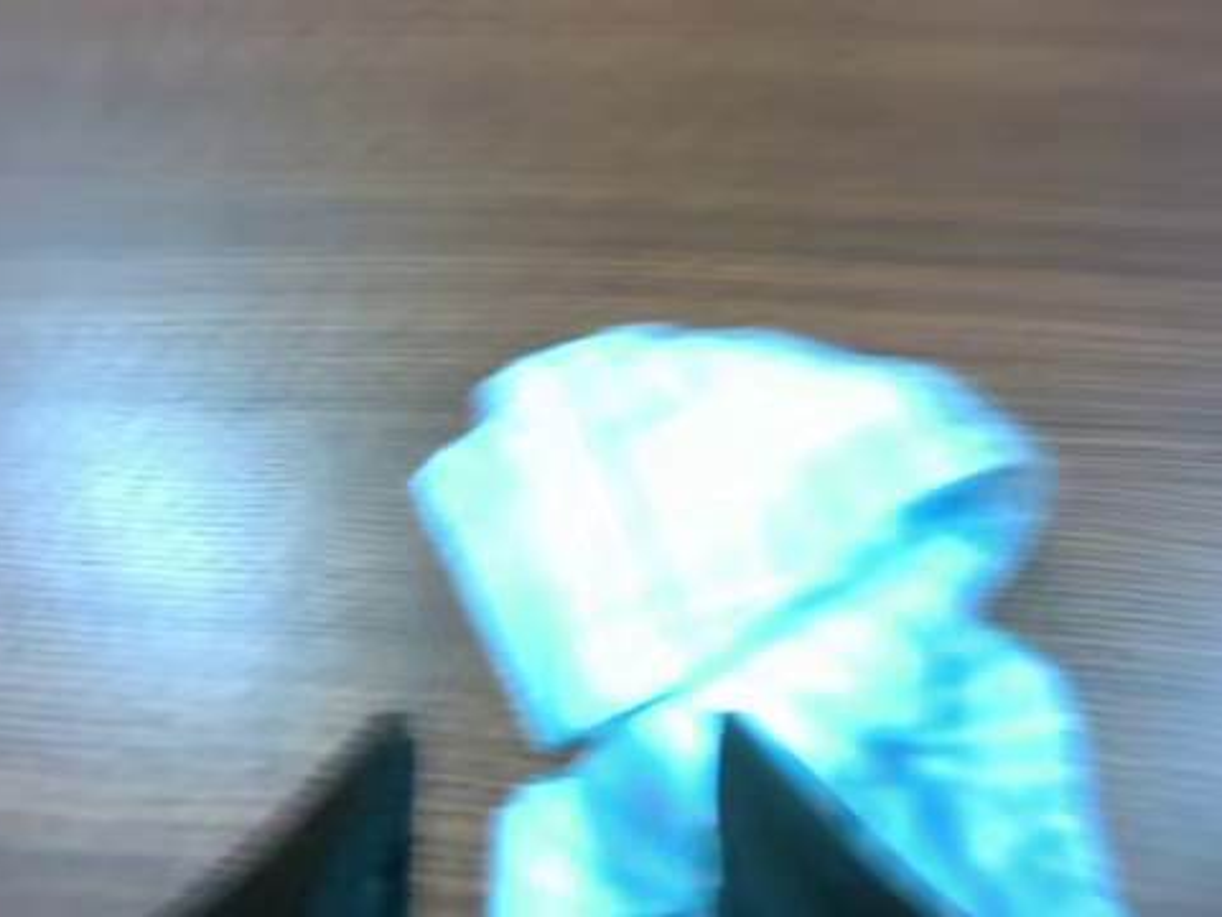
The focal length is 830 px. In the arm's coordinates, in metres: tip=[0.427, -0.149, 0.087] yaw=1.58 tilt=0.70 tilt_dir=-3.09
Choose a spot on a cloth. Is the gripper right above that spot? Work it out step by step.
Cloth: pixel (731, 508)
Going straight down, the gripper lands at: (577, 721)
Error right in the picture ≈ 0.027 m
Error up in the picture ≈ 0.037 m
Picture right, in the arm's axes = (cos(yaw), sin(yaw)) = (cos(1.58), sin(1.58)) = (-0.009, 1.000)
Picture up, in the arm's axes = (-sin(yaw), cos(yaw)) = (-1.000, -0.009)
Move = error right · picture right + error up · picture up = 0.027 · (-0.009, 1.000) + 0.037 · (-1.000, -0.009) = (-0.037, 0.027) m
New position = tip + move = (0.427, -0.149) + (-0.037, 0.027) = (0.390, -0.122) m
Length of the move = √((-0.037)² + 0.027²) = 0.046 m
Lined up (within 0.02 m)? 0.046 ≥ 0.02, so no
